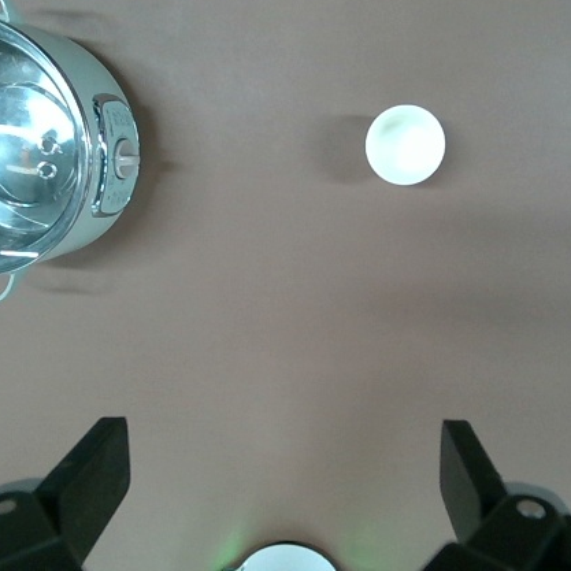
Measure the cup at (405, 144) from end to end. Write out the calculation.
Actual span ≈ 7.8 cm
Edge pixels: (405, 104), (405, 185)
Span in pixels = 185 - 104 = 81 px
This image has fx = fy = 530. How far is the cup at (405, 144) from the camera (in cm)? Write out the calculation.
Depth = focal length × actual span / span in pixels = 530 × 7.8 / 81 = 51.0 cm
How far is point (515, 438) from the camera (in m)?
0.664
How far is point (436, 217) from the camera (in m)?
0.614
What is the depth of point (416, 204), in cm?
61.2
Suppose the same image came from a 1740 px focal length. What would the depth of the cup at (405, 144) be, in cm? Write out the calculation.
Depth = focal length × actual span / span in pixels = 1740 × 7.8 / 81 = 167.6 cm
